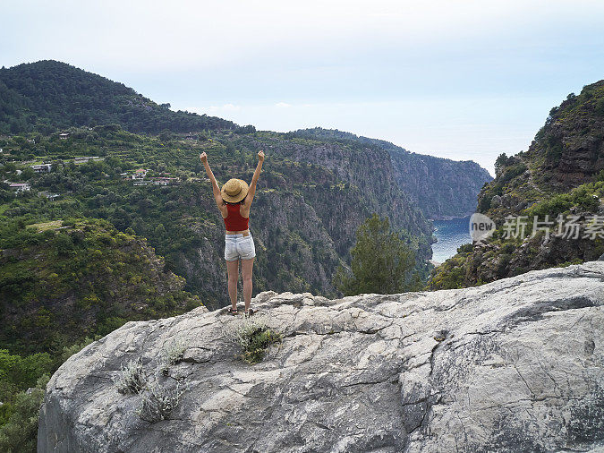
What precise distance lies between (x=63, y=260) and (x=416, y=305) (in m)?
51.1

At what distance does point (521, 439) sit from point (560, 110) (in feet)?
240

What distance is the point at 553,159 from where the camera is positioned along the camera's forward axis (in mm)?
45817

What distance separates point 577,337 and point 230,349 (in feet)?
20.2

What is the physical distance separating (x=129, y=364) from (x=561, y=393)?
7464mm

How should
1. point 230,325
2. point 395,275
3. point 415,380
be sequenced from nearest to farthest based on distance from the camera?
point 415,380 → point 230,325 → point 395,275

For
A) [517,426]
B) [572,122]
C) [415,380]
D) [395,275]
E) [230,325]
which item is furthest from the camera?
[572,122]

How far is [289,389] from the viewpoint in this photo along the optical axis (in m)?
6.16

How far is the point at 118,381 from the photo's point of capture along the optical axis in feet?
23.7

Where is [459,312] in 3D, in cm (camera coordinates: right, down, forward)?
(312, 171, 666)

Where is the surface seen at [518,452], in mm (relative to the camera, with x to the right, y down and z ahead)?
(2460, 2567, 3806)

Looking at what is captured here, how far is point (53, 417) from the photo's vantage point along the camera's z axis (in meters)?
7.68

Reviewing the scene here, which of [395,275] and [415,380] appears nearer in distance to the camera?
[415,380]

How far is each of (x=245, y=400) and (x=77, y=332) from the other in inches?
1873

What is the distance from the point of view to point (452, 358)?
512 cm

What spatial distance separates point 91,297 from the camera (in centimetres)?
4514

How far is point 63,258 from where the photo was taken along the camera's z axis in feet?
151

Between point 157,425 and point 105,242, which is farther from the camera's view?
point 105,242

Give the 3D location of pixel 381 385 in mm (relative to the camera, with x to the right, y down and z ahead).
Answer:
(1338, 2665, 5672)

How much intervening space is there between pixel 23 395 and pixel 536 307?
19.7 meters

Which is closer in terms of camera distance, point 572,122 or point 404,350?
point 404,350

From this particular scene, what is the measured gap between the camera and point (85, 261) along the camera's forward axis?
46.5 metres

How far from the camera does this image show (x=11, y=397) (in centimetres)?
2243
